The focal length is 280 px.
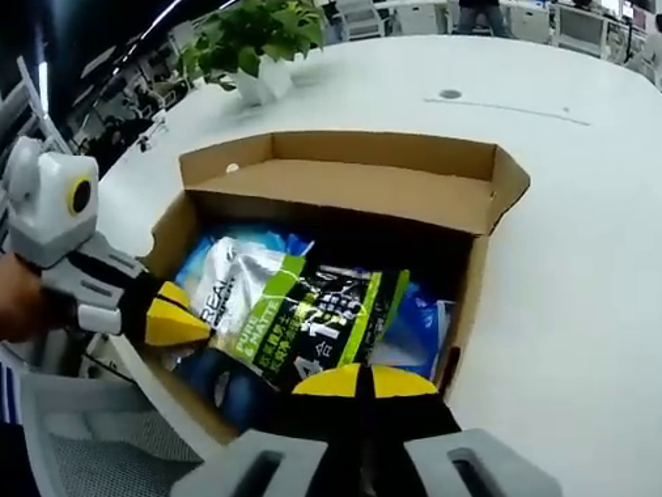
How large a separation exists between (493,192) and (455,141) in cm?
8.7

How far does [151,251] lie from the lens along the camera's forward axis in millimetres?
249

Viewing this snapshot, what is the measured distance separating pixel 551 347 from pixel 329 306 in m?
0.17

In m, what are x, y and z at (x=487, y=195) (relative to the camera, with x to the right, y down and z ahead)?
(0.127, -0.044, 0.197)

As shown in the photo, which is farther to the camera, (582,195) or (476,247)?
(582,195)

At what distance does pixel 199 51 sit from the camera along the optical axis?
18.89 inches

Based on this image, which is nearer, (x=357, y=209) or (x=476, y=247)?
(x=476, y=247)

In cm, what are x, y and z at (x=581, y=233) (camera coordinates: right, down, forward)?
(23.8, -1.4, 18.2)

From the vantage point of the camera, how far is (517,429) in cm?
12.4

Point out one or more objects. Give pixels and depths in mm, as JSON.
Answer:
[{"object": "potted plant", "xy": [257, 41], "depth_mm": 468}, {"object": "open cardboard shoe box", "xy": [336, 178], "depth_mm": 263}, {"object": "white table", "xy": [598, 237], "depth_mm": 172}, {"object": "blue wet-wipe pack", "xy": [418, 322], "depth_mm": 154}]

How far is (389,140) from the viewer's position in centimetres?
28.4

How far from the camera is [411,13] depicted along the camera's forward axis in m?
2.03

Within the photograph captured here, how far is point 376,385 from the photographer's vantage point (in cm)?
8.9

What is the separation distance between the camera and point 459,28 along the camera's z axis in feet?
5.89

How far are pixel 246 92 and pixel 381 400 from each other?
75.7 centimetres

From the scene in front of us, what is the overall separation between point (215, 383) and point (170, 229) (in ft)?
0.60

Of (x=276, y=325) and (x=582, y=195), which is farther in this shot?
(x=582, y=195)

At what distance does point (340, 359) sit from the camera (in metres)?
0.13
